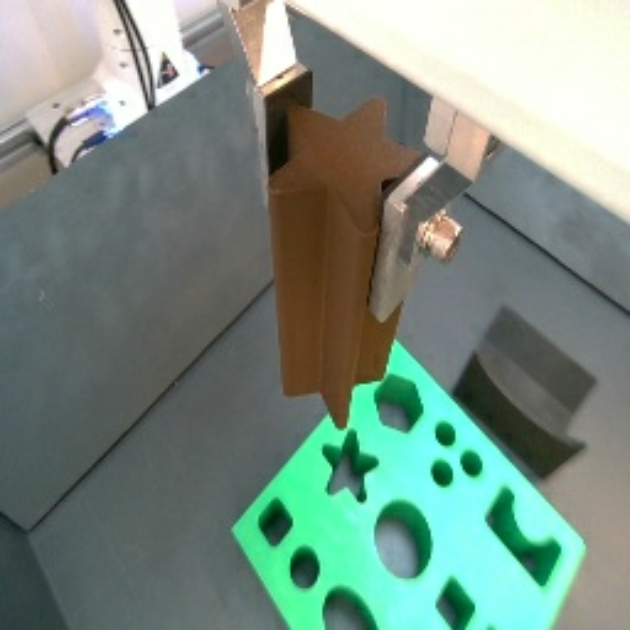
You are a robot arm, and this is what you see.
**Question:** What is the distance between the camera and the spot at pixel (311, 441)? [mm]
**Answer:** 387 mm

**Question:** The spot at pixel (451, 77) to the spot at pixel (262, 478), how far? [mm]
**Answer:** 392 mm

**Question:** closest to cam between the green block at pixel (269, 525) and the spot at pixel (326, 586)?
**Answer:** the spot at pixel (326, 586)

